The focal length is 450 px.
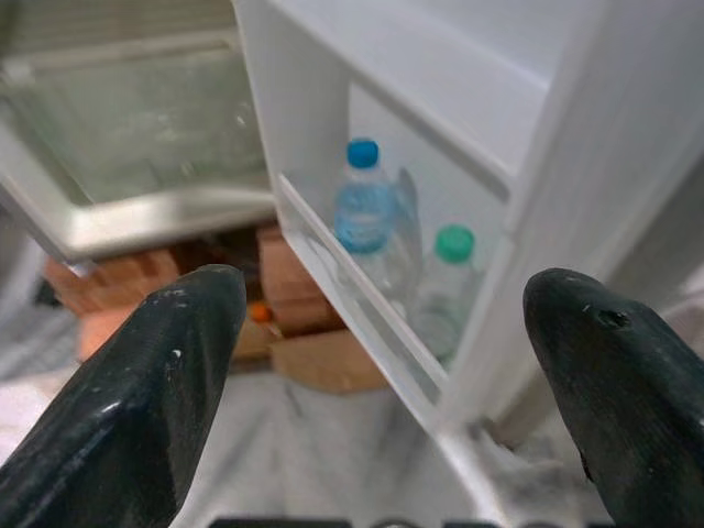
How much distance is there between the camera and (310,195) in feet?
1.698

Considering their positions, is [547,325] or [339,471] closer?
[547,325]

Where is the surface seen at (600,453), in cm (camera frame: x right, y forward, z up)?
(4.1, 7.5, -3.2)

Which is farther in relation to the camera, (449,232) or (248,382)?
(248,382)

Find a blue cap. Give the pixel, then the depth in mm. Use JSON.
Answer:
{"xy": [362, 154], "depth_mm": 392}

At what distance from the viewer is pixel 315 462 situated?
2.340 ft

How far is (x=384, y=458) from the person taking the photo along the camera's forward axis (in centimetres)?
71.5

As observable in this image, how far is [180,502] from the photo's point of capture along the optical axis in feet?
0.232

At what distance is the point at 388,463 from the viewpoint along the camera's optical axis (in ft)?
2.325

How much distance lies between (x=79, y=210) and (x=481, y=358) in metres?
0.664

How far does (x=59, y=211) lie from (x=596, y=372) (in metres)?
0.767

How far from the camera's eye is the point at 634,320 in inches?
2.75

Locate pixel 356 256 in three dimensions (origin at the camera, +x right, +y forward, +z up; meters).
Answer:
(0.002, 0.444, 0.006)

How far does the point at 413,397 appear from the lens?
1.448 ft

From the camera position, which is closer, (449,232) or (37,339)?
(449,232)

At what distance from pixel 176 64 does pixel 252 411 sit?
54.9 centimetres

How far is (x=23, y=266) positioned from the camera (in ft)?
3.112

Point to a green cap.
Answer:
(454,243)

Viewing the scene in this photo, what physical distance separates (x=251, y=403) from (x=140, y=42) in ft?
1.870
